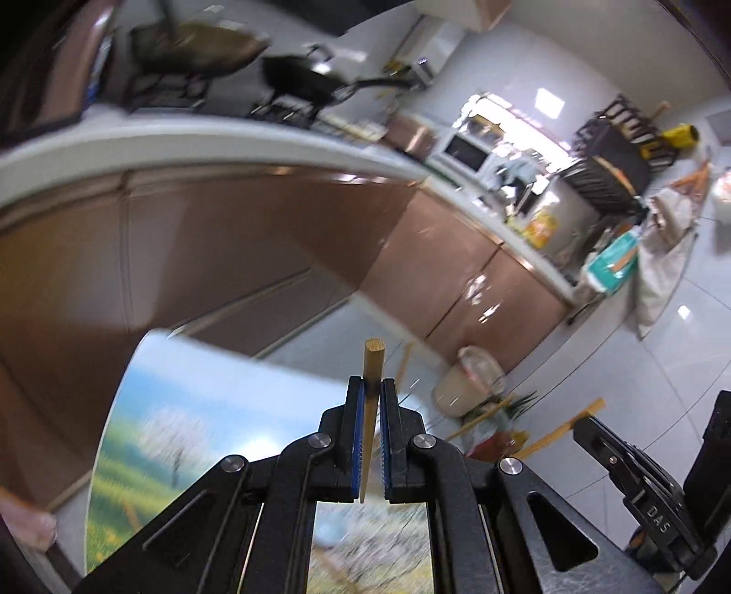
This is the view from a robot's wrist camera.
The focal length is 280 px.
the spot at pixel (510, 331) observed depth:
1.22 m
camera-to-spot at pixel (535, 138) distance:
1.34 m
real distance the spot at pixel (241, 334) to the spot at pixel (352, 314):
0.81 m
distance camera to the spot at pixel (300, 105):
0.65 m
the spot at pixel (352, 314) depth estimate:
1.50 m
